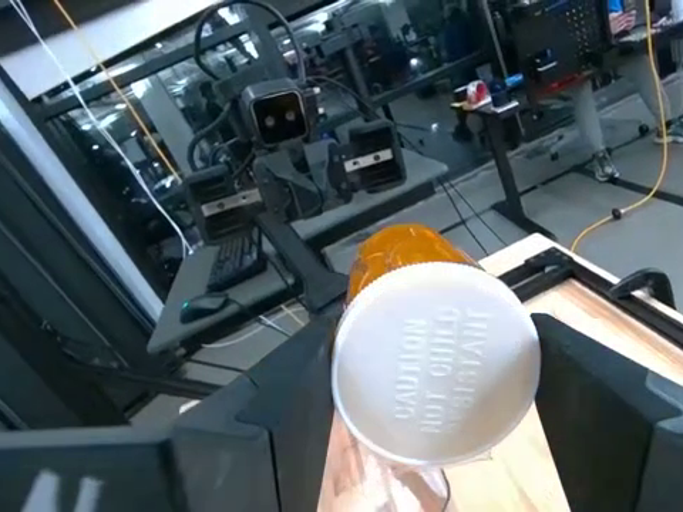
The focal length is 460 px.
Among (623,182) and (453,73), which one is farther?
(453,73)

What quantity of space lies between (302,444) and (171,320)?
110.8 cm

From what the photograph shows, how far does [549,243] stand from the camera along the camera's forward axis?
2.617 feet

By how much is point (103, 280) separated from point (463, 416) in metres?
3.54

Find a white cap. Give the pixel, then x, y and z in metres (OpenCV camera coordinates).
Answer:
(437,366), at (0.019, 0.022, 0.090)

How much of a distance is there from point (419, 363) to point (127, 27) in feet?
12.29

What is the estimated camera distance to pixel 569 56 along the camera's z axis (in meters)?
2.07

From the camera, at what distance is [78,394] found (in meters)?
0.66

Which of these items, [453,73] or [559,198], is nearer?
[559,198]

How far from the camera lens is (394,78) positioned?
139.37 inches

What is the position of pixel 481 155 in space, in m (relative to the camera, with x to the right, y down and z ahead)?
(1.157, -0.826, 3.681)

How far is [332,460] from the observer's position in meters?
0.61

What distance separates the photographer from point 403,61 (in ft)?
11.51

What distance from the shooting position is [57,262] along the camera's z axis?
119.10 inches

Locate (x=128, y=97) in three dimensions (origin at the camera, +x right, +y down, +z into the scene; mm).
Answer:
(-1504, -1132, 3445)

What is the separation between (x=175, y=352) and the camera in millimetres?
1052

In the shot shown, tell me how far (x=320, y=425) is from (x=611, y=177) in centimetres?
311.3

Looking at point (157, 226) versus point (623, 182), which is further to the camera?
point (157, 226)
